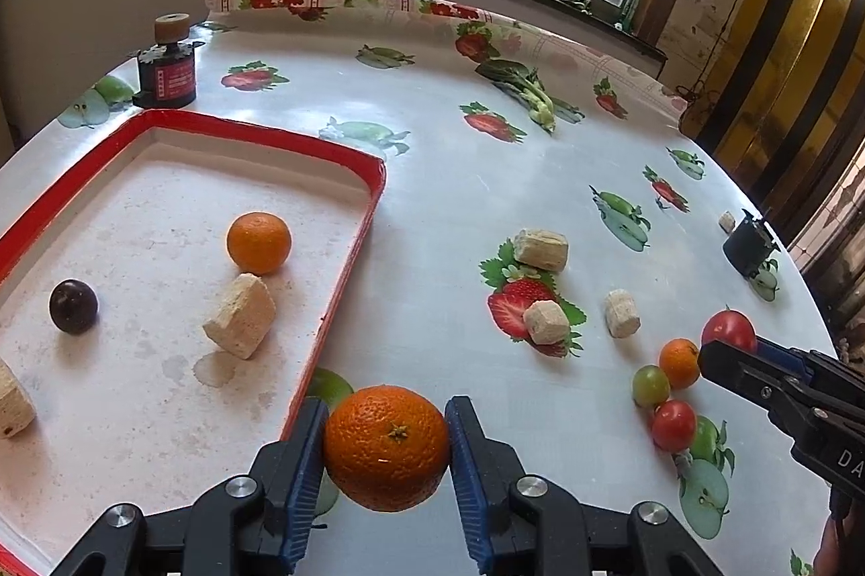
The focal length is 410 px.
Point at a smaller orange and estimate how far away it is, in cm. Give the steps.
Location: (258, 237)
Opposite edges: (236, 264), (281, 219)
Span in pixels = sqrt((281 - 236)^2 + (264 - 219)^2) = 64 px
Actual span ≈ 3.3 cm
Distance = focal length * actual span / span in pixels = 410 * 3.3 / 64 = 21.1 cm
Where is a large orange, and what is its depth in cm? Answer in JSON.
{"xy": [385, 438], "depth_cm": 10.0}
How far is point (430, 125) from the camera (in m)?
0.38
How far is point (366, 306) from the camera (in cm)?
23.0
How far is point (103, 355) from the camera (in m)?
0.17
